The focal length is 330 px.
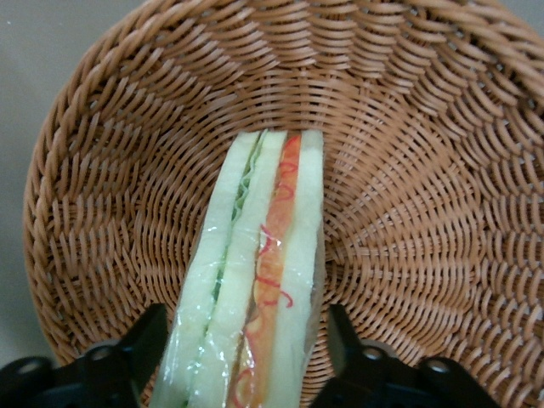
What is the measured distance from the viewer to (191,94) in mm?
184

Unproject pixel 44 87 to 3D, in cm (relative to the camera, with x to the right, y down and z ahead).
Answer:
(-14.7, -7.7, 20.9)

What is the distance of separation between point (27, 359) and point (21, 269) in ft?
0.55

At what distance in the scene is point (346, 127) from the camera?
0.605 ft

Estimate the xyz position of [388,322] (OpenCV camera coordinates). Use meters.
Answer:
(0.071, 0.071, 0.205)

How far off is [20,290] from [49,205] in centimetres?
11.8

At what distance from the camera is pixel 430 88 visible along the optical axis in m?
0.16

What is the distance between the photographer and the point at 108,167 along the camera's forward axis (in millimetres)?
190

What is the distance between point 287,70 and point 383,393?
0.16 metres

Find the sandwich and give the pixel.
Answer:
[255,280]

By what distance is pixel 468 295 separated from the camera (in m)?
0.20

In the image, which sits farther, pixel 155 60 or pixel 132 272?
pixel 132 272

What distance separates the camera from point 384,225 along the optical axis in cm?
19.3

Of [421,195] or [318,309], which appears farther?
[421,195]

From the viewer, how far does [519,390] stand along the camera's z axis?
6.74 inches

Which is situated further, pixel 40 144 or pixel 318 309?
pixel 40 144

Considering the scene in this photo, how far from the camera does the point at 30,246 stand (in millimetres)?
176

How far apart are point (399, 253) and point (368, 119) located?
3.16 inches
